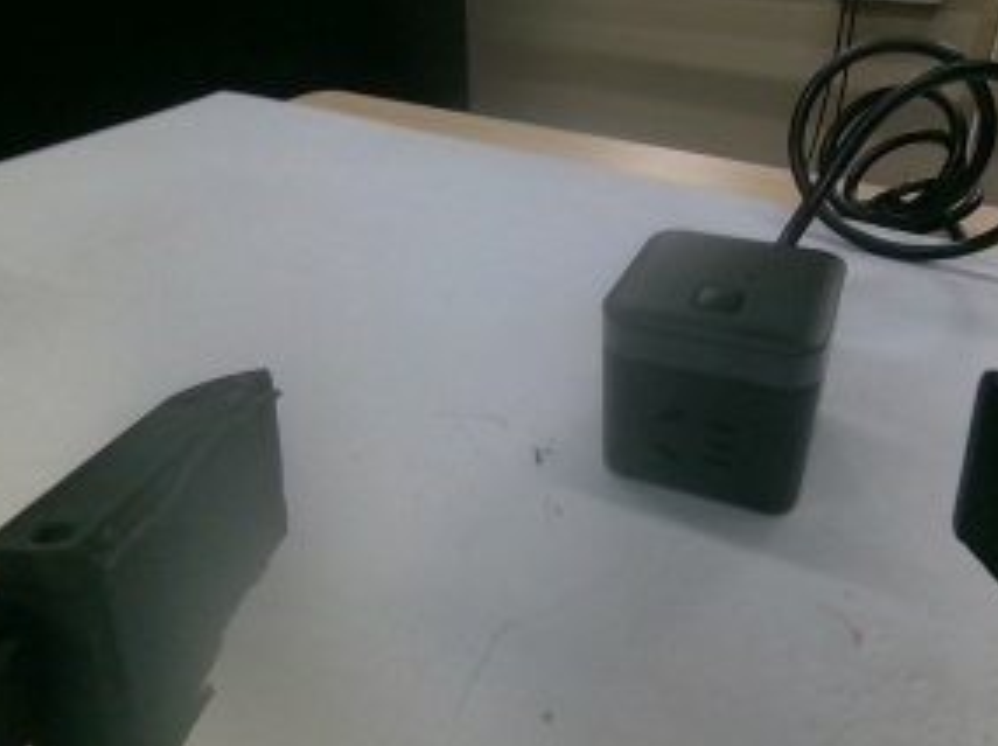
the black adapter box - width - 5.8 centimetres.
